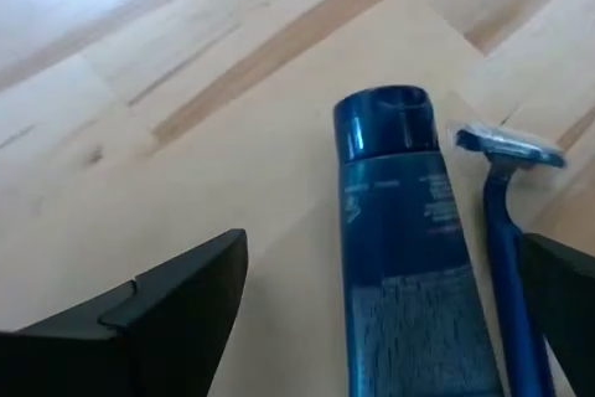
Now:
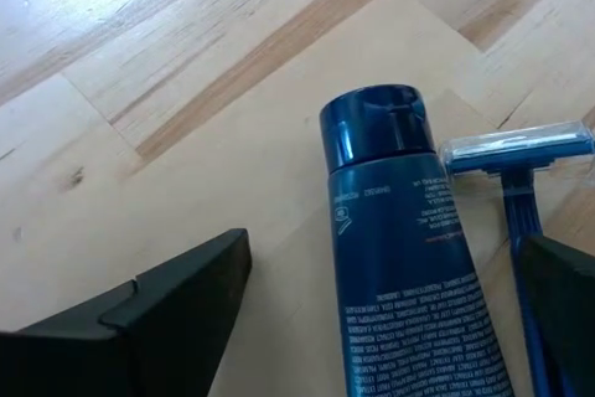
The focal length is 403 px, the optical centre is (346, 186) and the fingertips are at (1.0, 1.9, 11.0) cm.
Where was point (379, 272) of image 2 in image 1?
[383, 260]
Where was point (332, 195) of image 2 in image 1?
[342, 185]
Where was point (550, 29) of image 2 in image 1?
[549, 38]
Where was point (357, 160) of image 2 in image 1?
[368, 155]
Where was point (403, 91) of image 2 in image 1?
[413, 92]
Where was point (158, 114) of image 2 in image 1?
[175, 98]
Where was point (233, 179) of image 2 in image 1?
[246, 165]
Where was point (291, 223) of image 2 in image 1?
[300, 210]
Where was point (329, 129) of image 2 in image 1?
[342, 124]
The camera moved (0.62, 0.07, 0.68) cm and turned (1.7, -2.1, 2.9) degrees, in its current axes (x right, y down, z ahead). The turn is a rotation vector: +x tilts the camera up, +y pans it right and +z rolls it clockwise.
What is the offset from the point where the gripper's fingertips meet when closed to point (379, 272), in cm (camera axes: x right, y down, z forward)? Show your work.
In image 1: (383, 260)
Lens distortion: small
With the camera's turn undone = (383, 260) rotated by (-1.7, 2.1, -2.9) degrees = (402, 270)
Disparity in x = 402 - 379 = 23 px
Pixels from centre = 402 - 346 = 56 px
Depth = (focal length * move right - pixels from centre * move ahead) / disparity = (403 * 0.62 - 56 * 0.68) / 23 = (249.86 - 38.08) / 23 = 211.78 / 23 = 9.2 cm
Right of the camera = (x - centre x) * depth / focal length = (379 - 346) * 9.2 / 403 = 0.8 cm
Down from the camera = (y - centre y) * depth / focal length = (272 - 186) * 9.2 / 403 = 2.0 cm
Offset = (right, down, depth) - fingertips = (0.8, 2.0, 9.2) - (1.0, 1.9, 11.0) = (-0.2, 0.1, -1.8) cm
Would closing now pinch that exact spot? yes
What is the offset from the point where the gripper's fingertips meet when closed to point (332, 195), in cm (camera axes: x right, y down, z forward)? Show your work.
In image 1: (342, 185)
Lens distortion: small
With the camera's turn undone = (342, 185) rotated by (-1.7, 2.1, -2.9) degrees = (357, 197)
Disparity in x = 357 - 332 = 25 px
Pixels from centre = 357 - 346 = 11 px
Depth = (focal length * move right - pixels from centre * move ahead) / disparity = (403 * 0.62 - 11 * 0.68) / 25 = (249.86 - 7.48) / 25 = 242.38 / 25 = 9.7 cm
Right of the camera = (x - centre x) * depth / focal length = (332 - 346) * 9.7 / 403 = -0.3 cm
Down from the camera = (y - centre y) * depth / focal length = (195 - 186) * 9.7 / 403 = 0.2 cm
Offset = (right, down, depth) - fingertips = (-0.3, 0.2, 9.7) - (1.0, 1.9, 11.0) = (-1.3, -1.7, -1.3) cm
Would closing now pinch that exact spot? no
